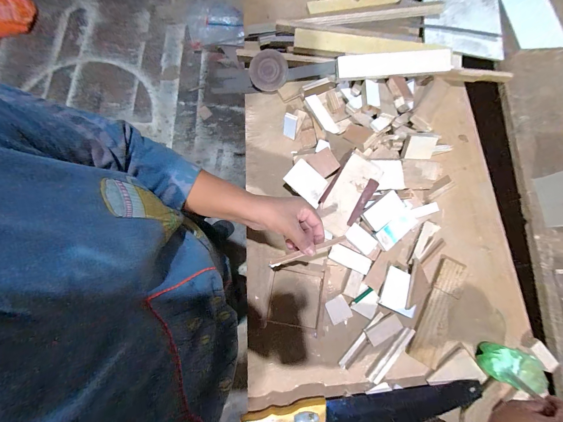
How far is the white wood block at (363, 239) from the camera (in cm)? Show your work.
Edge pixels: (348, 227), (374, 250)
Actual size ≈ 6.5 cm
Size in the image = √((374 − 348)² + (250 − 227)²) = 35 px
Focal length ≈ 240 px
Distance = focal length × actual size / size in the image = 240 × 6.5 / 35 = 44.6 cm
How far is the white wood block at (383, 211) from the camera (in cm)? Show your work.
Edge pixels: (366, 224), (399, 197)
Actual size ≈ 8.2 cm
Size in the image = √((399 − 366)² + (224 − 197)²) = 43 px
Distance = focal length × actual size / size in the image = 240 × 8.2 / 43 = 45.8 cm
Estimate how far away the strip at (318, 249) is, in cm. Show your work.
Edge pixels: (269, 266), (346, 238)
Actual size ≈ 12.6 cm
Size in the image = √((346 − 269)² + (266 − 238)²) = 82 px
Distance = focal length × actual size / size in the image = 240 × 12.6 / 82 = 36.9 cm
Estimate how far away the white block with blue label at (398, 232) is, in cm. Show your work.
Edge pixels: (379, 243), (412, 214)
Actual size ≈ 8.5 cm
Size in the image = √((412 − 379)² + (243 − 214)²) = 44 px
Distance = focal length × actual size / size in the image = 240 × 8.5 / 44 = 46.4 cm
